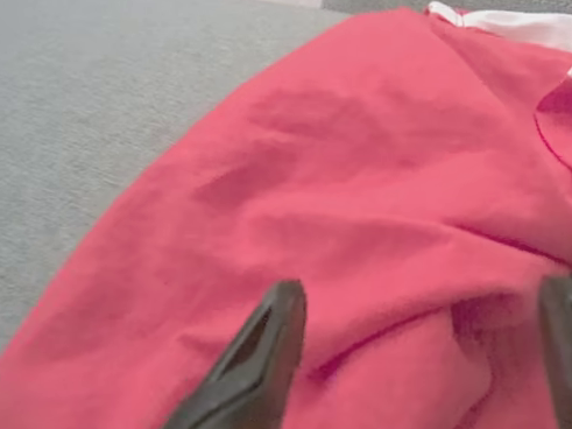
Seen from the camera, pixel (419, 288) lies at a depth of 11 centimeters.
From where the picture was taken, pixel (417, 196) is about 13 centimeters away.
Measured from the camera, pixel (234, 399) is 8 centimeters away.
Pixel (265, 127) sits 16 centimeters from the camera.
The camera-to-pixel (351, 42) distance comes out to 17 centimeters.
